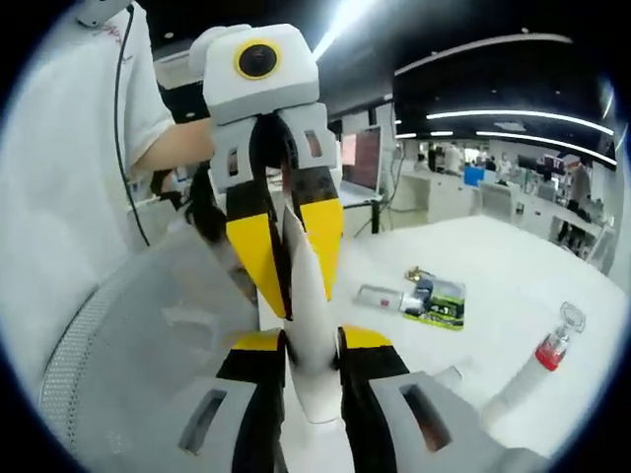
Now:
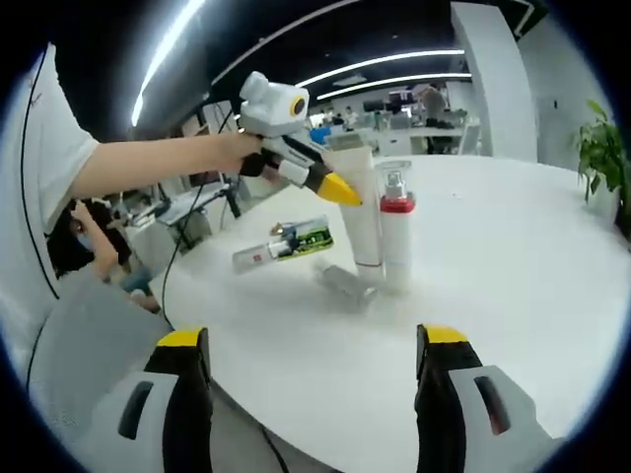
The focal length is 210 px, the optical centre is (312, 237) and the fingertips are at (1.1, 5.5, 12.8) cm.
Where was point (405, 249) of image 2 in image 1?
[522, 397]
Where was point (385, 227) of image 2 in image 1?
[525, 369]
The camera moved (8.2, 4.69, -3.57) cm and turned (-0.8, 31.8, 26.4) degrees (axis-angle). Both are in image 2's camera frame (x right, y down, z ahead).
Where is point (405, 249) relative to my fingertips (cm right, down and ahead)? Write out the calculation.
Match in image 1: (522, 397)
Lens distortion: too large to triangulate
Depth by eye: about 22.2 cm
Right of the camera: about 10.6 cm
Down from the camera: about 1.4 cm
From the fingertips = (right, down, depth) - fingertips = (10.6, 1.4, 22.2) - (1.1, 5.5, 12.8) = (9.5, -4.1, 9.4) cm
Is that point where the fingertips would close? no
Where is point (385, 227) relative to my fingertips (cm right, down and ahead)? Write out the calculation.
Match in image 1: (525, 369)
Lens distortion: too large to triangulate
Depth by eye: about 22.5 cm
Right of the camera: about 8.1 cm
Down from the camera: about -1.2 cm
From the fingertips = (right, down, depth) - fingertips = (8.1, -1.2, 22.5) - (1.1, 5.5, 12.8) = (7.0, -6.7, 9.7) cm
Is that point where the fingertips would close? no
